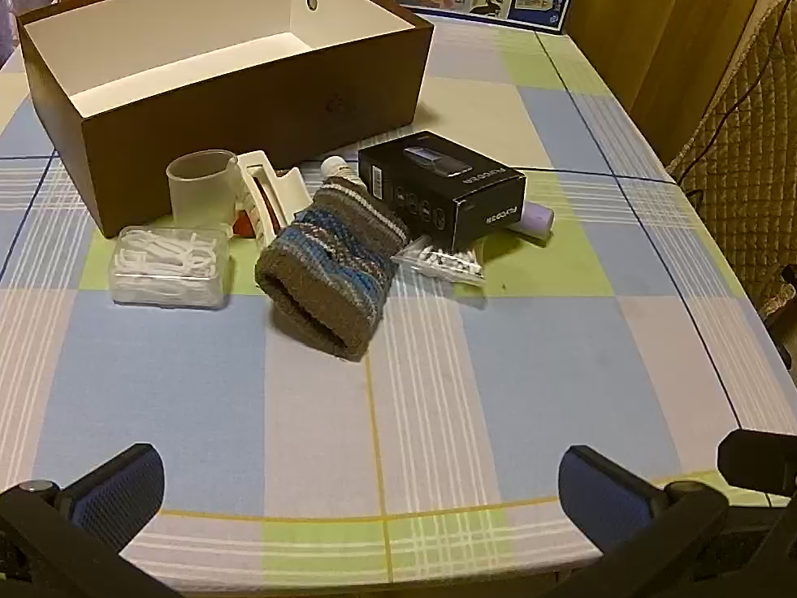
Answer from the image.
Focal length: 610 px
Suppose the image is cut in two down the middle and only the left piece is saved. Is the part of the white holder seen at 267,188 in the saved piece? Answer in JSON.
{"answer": "yes"}
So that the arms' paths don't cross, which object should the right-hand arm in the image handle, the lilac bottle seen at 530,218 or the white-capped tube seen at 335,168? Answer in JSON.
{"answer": "the lilac bottle"}
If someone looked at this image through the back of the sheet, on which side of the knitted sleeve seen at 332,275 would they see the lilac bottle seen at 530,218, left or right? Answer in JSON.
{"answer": "left"}
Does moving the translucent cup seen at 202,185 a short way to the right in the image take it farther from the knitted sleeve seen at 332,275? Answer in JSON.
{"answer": "no"}
